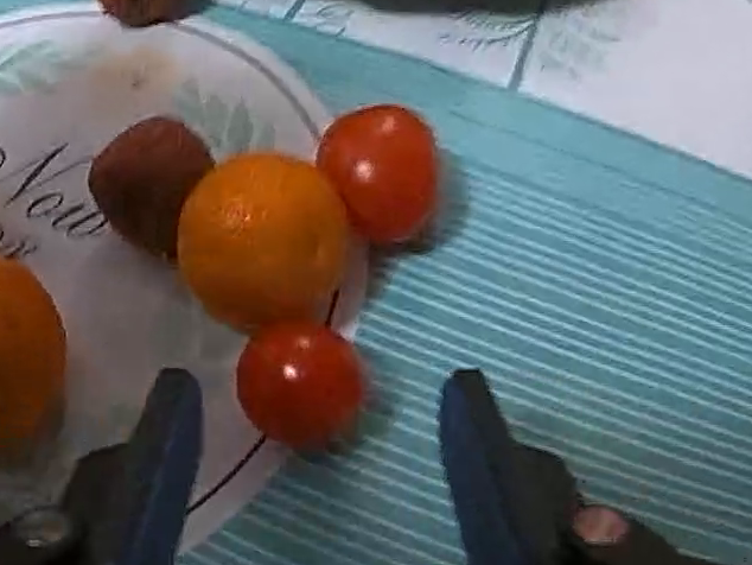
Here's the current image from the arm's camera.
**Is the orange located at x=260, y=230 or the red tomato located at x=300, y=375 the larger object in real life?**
The orange.

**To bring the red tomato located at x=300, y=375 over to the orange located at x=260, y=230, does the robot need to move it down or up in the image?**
Up.

